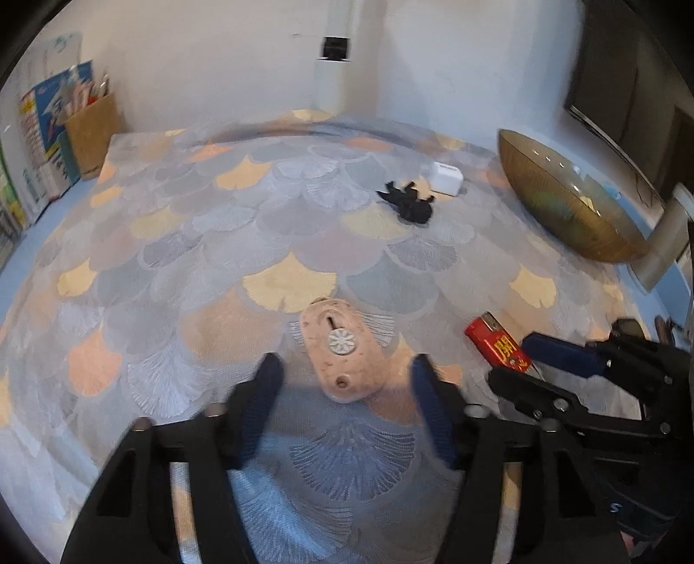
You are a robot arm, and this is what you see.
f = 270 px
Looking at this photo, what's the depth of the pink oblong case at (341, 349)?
The pink oblong case at (341, 349) sits about 126 mm away.
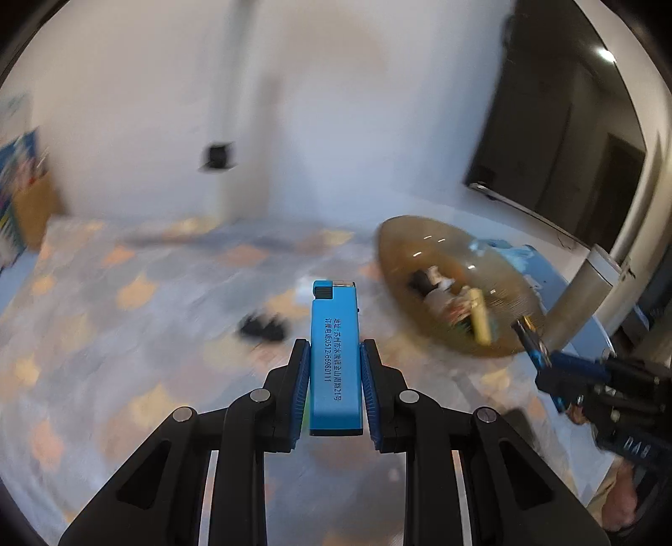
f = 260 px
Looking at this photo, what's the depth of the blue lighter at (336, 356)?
The blue lighter at (336, 356) sits about 114 mm away.
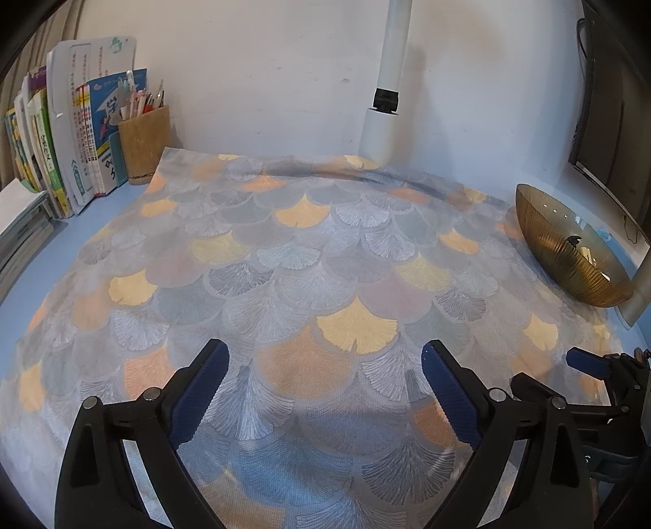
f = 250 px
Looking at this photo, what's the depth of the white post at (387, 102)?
The white post at (387, 102) sits about 254 mm away.
